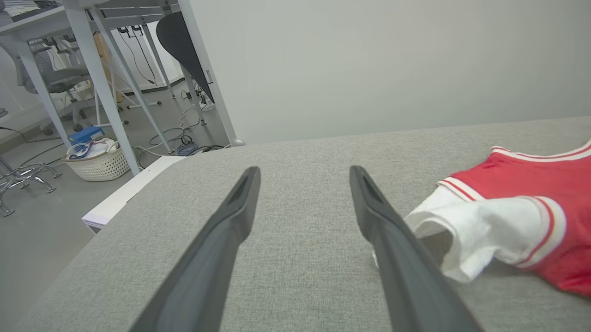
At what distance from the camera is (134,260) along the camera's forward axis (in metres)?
0.235

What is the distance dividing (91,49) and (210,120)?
0.923 metres

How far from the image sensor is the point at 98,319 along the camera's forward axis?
18.7 centimetres

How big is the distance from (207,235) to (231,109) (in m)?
0.620

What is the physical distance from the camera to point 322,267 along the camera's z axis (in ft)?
0.611

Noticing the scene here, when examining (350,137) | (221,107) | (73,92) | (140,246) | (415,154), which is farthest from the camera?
(73,92)

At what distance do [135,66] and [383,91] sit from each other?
2.693 m

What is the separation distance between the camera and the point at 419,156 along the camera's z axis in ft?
0.943

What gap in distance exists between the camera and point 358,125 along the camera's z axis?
61.4 centimetres

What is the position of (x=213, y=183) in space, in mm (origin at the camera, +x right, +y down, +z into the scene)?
(-115, 36, 322)

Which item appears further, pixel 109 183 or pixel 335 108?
pixel 109 183

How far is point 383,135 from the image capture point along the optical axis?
14.24 inches

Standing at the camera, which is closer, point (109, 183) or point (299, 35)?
point (299, 35)

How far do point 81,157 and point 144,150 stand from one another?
0.308 meters

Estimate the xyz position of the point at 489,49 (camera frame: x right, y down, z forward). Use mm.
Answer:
(420, -237, 468)

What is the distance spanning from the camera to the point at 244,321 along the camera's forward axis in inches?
6.50

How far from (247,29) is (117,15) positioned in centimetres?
108.9

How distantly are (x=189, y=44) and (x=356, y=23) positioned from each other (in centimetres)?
93.7

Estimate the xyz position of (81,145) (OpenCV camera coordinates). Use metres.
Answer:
(-1.157, -0.074, 1.185)

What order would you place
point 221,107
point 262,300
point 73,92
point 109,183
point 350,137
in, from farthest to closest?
point 73,92 → point 109,183 → point 221,107 → point 350,137 → point 262,300

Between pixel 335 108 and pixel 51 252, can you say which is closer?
pixel 335 108

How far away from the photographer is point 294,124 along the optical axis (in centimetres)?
64.4

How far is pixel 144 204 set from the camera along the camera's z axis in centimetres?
32.3
